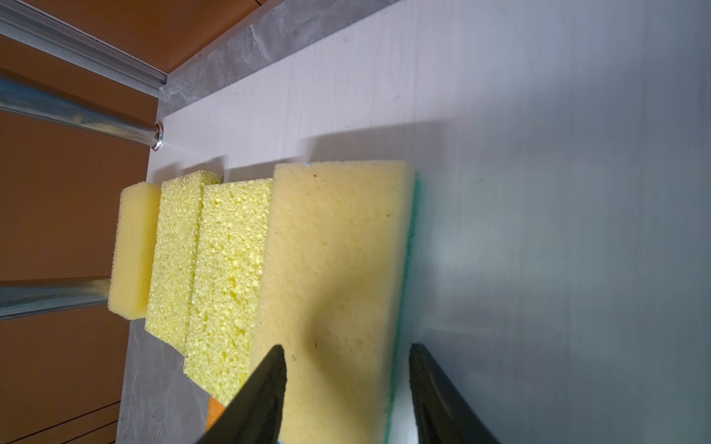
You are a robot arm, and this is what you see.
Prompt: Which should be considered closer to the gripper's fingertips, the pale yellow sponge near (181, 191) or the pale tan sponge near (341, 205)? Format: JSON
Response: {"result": "pale tan sponge"}

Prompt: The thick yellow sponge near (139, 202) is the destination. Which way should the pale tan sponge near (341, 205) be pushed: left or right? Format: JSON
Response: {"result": "left"}

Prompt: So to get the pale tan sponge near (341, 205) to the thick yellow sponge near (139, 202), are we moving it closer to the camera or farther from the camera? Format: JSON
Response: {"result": "farther"}

